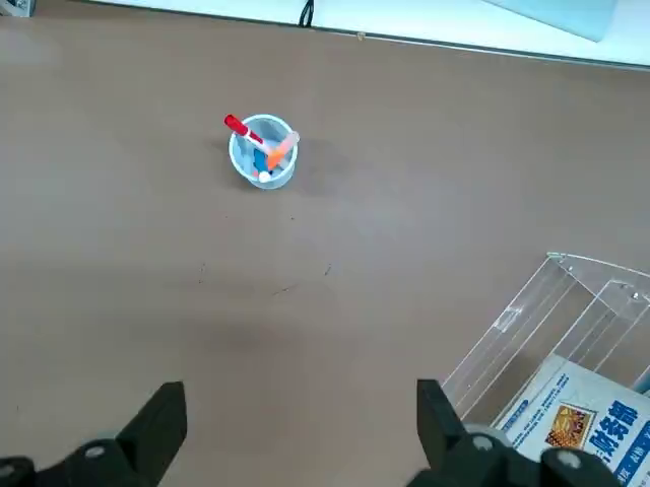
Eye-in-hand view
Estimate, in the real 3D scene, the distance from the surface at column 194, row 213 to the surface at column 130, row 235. 10.5 cm
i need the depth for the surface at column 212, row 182 61.6 cm
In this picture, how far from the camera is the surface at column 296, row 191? 62.1 cm
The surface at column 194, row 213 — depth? 61.5 cm
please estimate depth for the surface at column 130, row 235 61.1 cm
